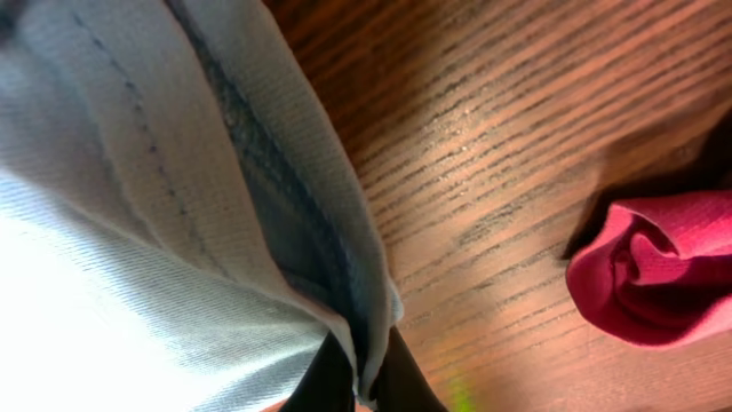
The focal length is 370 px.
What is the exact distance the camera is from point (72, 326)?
0.082 m

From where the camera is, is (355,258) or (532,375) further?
(532,375)

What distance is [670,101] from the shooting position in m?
0.064

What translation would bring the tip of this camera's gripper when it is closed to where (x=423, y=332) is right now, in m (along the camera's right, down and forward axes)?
(0.017, 0.001, 0.010)

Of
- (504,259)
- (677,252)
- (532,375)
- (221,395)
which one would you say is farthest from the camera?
(532,375)

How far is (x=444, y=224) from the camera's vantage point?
7.8 cm

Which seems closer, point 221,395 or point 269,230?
point 269,230

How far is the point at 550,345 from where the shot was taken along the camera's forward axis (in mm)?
117

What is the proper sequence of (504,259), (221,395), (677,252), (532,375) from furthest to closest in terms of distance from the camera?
(532,375)
(221,395)
(504,259)
(677,252)

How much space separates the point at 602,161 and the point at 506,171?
19mm

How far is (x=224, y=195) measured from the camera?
64mm

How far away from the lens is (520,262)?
0.089 m

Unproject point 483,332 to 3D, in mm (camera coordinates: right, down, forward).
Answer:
(35, 37, 108)

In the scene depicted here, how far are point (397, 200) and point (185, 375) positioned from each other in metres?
0.079

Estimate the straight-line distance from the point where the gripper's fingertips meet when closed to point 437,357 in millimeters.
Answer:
33

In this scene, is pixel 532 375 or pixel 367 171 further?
pixel 532 375

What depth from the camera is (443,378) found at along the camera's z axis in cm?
12.5

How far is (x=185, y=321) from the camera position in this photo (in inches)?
3.33

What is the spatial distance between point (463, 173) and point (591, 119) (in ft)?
0.078

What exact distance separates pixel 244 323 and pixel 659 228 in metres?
0.090

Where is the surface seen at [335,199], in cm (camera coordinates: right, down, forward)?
(-0.5, -0.1, 6.7)

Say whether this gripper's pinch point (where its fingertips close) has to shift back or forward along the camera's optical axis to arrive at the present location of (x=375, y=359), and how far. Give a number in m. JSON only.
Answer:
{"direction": "back", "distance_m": 0.021}

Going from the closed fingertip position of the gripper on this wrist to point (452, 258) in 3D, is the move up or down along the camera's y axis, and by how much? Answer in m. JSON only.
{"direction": "up", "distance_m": 0.023}

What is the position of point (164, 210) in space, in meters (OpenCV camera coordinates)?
(-0.034, 0.001, 0.064)

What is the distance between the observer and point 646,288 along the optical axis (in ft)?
0.263

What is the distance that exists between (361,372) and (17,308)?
74 millimetres
